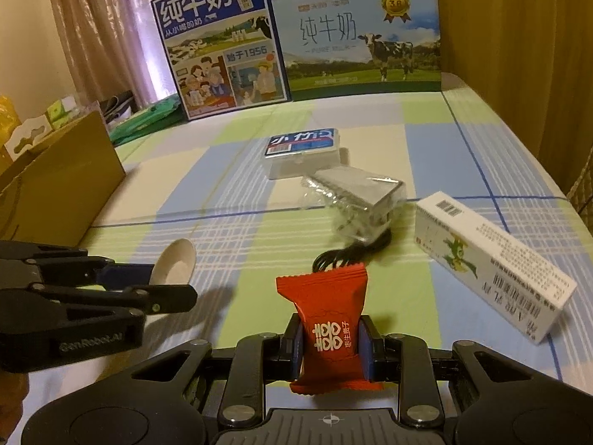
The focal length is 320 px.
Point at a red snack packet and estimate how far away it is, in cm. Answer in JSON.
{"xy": [327, 300], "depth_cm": 13.8}
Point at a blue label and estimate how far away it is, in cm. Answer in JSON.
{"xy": [315, 139], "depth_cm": 33.2}
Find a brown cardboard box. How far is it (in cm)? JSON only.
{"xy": [75, 176], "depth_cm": 31.5}
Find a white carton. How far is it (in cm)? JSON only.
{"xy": [502, 270], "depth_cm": 16.9}
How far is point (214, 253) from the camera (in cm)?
27.1
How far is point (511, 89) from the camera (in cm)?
58.1
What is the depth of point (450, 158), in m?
0.33
